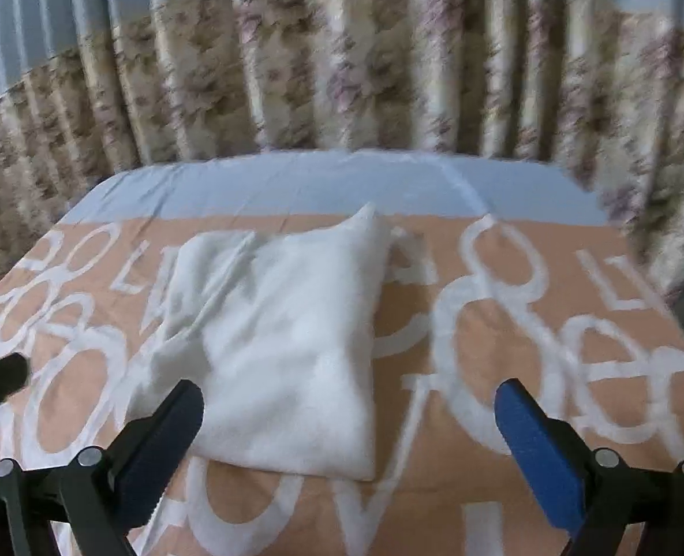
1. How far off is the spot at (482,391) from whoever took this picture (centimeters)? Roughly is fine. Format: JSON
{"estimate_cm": 26}
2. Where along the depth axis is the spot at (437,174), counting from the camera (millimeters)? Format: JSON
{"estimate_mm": 566}
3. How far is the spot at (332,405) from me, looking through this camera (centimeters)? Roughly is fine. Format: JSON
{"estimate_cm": 23}
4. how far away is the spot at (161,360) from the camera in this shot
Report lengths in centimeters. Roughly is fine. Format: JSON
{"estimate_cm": 24}
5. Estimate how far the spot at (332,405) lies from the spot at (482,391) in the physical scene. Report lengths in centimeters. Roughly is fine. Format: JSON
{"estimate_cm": 12}
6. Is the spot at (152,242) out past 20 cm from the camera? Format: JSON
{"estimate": true}
